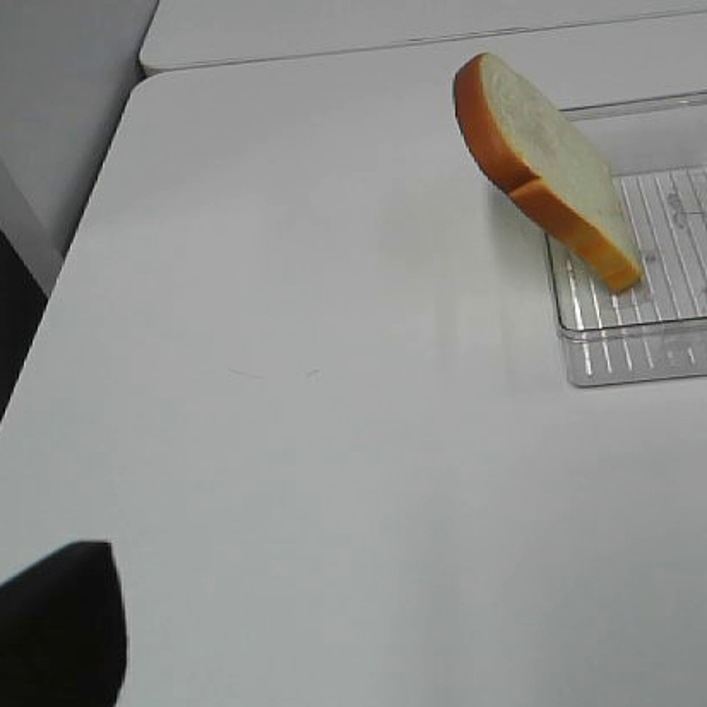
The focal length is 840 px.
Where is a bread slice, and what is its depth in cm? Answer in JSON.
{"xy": [526, 146], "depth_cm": 43.3}
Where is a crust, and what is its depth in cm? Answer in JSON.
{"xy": [492, 154], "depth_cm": 41.8}
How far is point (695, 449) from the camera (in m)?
0.42
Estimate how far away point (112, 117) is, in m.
0.67
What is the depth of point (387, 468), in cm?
42.7
